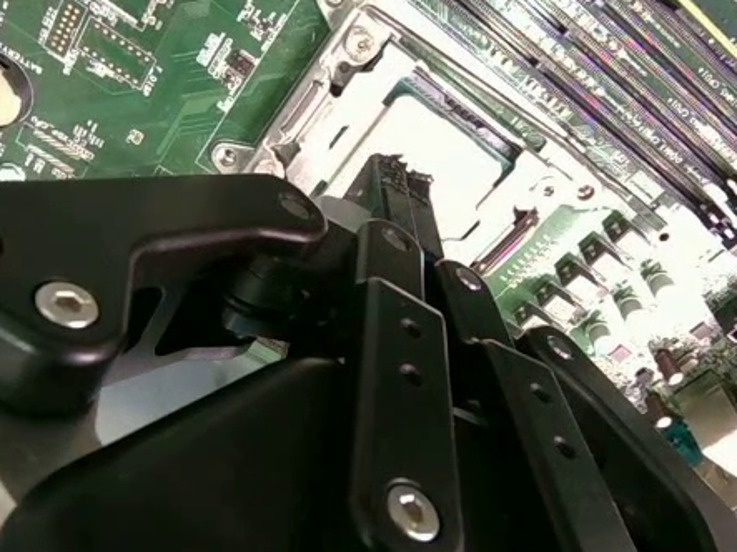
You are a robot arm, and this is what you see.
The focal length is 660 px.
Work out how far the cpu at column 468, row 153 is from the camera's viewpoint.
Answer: It's 194 mm away.
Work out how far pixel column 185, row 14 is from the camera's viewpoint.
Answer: It's 180 mm away.
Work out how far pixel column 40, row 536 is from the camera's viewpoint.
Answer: It's 54 mm away.
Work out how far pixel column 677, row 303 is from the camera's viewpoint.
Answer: It's 233 mm away.
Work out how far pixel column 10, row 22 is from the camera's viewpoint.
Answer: It's 181 mm away.
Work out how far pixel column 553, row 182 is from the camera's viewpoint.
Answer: It's 201 mm away.
